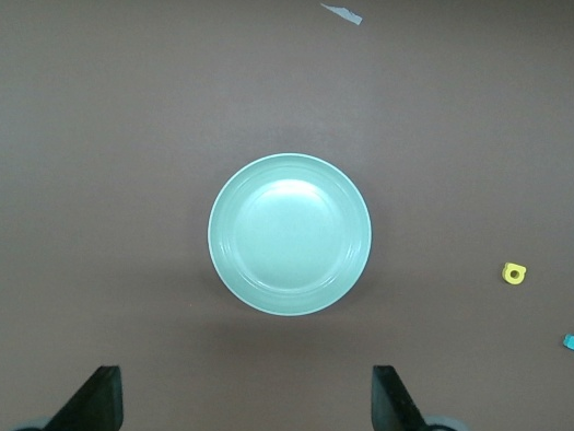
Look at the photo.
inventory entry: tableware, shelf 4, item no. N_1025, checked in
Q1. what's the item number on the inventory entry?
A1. the item number is N_1025.

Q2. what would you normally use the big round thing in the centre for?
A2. it's normally used for serving or eating food.

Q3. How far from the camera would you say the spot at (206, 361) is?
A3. 54.9 cm

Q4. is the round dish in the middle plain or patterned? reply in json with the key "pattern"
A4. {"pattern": "plain"}

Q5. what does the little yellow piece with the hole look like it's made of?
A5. it looks like it's made of plastic.

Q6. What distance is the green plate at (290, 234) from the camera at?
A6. 53.4 cm

